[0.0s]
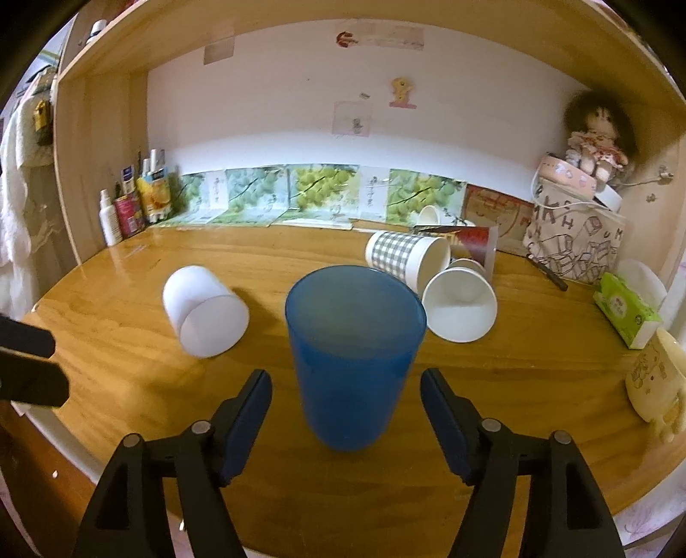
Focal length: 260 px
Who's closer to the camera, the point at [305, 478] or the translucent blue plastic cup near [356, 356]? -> The translucent blue plastic cup near [356, 356]
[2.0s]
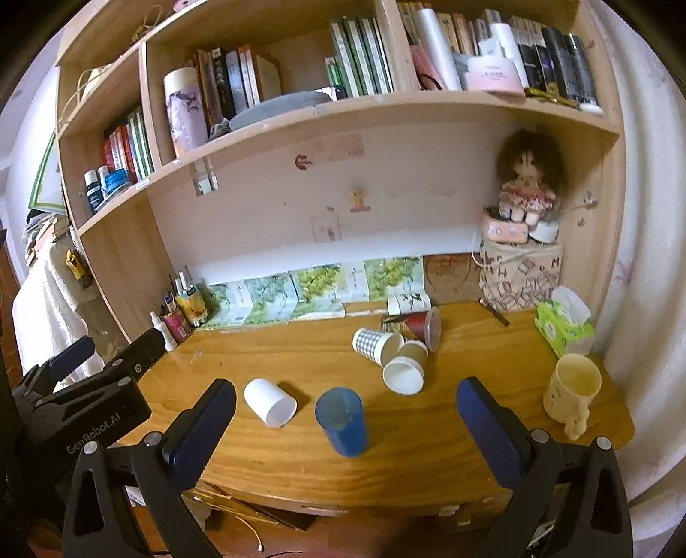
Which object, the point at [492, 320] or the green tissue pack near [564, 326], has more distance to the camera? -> The point at [492, 320]
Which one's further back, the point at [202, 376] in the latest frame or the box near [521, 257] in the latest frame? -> The point at [202, 376] in the latest frame
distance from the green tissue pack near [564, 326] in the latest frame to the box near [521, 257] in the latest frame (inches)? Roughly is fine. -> 7 in
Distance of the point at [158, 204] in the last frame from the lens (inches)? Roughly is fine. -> 25 in
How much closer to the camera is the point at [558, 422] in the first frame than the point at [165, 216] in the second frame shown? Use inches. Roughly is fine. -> 20 in
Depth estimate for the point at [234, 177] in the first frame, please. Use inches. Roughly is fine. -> 20 in
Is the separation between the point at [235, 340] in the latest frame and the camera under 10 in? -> No
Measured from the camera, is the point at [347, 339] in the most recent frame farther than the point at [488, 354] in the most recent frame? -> Yes
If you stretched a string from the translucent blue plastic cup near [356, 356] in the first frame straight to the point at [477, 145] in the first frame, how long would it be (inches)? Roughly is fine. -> 20 in
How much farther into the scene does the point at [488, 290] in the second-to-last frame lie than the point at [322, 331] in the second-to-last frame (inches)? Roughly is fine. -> 4 in
